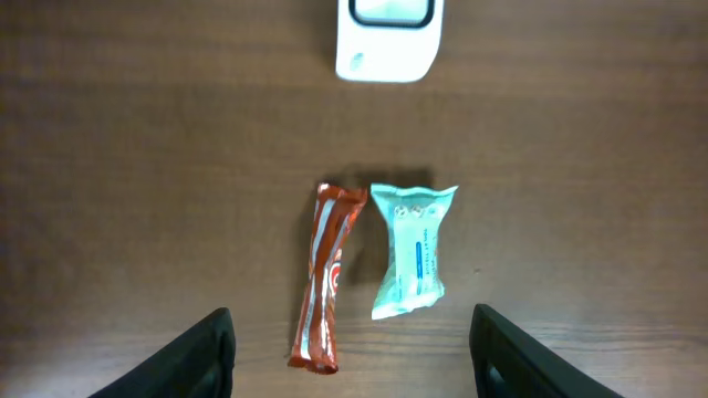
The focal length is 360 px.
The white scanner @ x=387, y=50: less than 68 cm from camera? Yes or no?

yes

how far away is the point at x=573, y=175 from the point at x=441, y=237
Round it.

A straight line from the point at x=441, y=237 to the point at x=573, y=175 would be 16 cm long.

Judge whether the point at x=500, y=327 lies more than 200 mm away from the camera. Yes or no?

no

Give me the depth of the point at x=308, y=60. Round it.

The camera is separated from the point at x=308, y=60 by 36 cm.

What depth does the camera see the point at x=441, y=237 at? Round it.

The distance from the camera to the point at x=441, y=237 is 37 cm.

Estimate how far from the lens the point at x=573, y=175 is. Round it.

The point at x=573, y=175 sits 38 cm from the camera.

